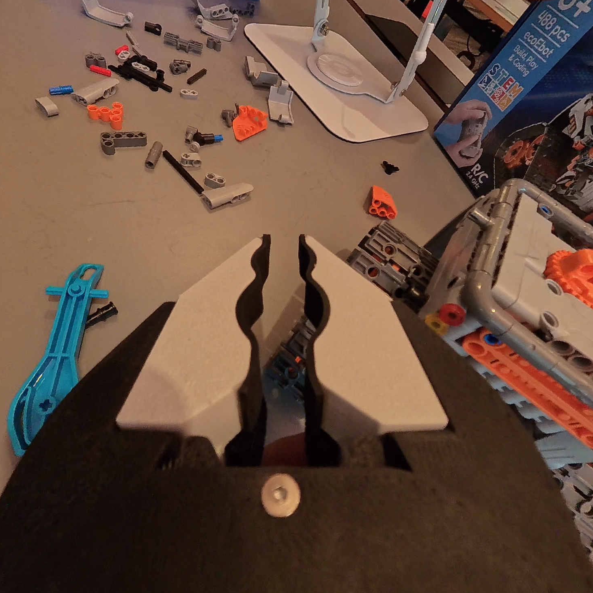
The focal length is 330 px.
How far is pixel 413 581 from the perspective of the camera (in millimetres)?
45

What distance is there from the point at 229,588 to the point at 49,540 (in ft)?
0.084

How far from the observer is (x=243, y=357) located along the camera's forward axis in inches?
3.06

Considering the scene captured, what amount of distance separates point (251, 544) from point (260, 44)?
18.25 inches

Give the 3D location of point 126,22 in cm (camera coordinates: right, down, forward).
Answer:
(-17.2, -27.6, 29.8)

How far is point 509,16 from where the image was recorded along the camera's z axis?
148.8 cm

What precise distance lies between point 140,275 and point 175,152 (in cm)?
11.5

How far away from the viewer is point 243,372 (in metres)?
0.074

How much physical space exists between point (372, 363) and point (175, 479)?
4.6 cm

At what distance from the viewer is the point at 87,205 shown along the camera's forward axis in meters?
0.201

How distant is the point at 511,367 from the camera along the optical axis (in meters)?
0.118

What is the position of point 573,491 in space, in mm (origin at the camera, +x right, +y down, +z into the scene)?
(116, 81, 151)

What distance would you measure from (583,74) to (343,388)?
0.358 m

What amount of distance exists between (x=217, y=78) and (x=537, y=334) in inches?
13.66

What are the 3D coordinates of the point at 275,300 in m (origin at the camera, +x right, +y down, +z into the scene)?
(-0.015, 0.002, 0.216)

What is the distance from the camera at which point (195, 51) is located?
320mm

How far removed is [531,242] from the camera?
0.130 metres

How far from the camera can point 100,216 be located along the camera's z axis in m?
0.201
